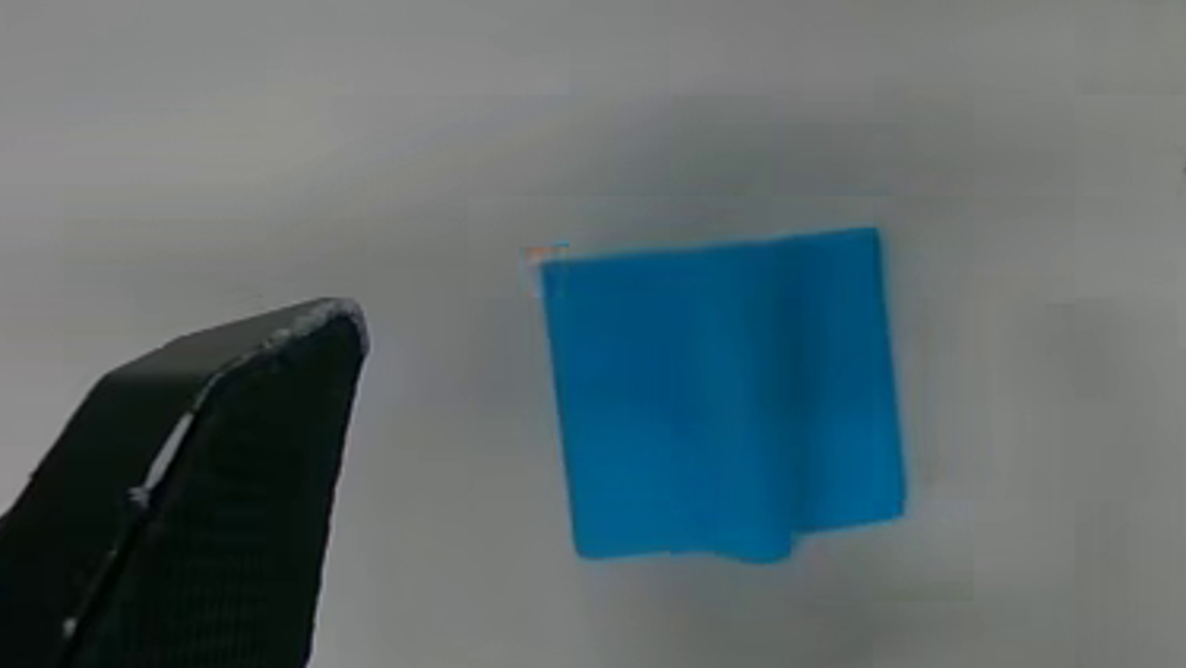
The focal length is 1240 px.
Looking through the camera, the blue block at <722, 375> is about 11.5cm away.
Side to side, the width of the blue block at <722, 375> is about 3.2cm.
